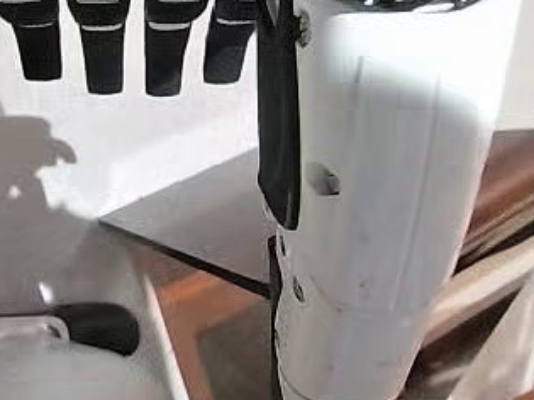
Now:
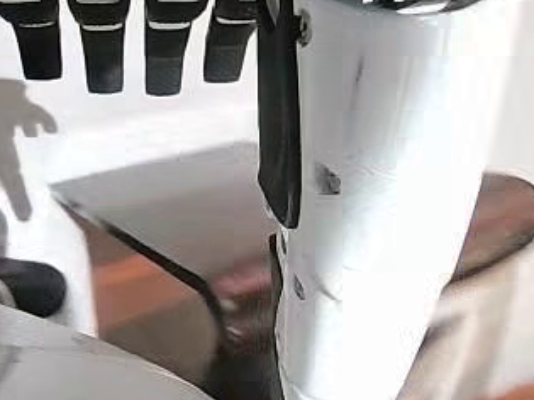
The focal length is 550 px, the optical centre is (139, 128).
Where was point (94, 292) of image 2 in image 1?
[159, 314]
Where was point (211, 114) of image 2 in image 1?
[237, 123]
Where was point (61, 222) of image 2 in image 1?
[116, 253]
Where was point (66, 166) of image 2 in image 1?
[115, 197]
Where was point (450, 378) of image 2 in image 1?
out of view
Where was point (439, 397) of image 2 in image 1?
[531, 357]
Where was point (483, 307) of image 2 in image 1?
out of view
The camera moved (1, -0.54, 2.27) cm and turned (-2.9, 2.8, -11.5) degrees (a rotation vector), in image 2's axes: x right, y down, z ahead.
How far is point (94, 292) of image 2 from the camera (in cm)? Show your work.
Same point in image 1: (159, 314)
Lens distortion: small
With the camera's turn undone = (159, 314) rotated by (2.9, -2.8, 11.5) degrees = (98, 281)
Parallax in y = 281 - 292 = -11 px
Pixels from centre = 281 - 128 = 153 px
Depth = (focal length * move down - pixels from centre * move ahead) / parallax = (550 * (-0.54) - 153 * 2.27) / (-11) = (-297 - 347.31) / (-11) = -644.31 / (-11) = 58.6 cm
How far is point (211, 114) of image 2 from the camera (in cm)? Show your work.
Same point in image 1: (237, 123)
Lens distortion: small
With the camera's turn undone = (237, 123) rotated by (2.9, -2.8, 11.5) degrees = (212, 112)
Parallax in y = 112 - 114 = -2 px, too small to triangulate
Estimated depth: about 64.8 cm
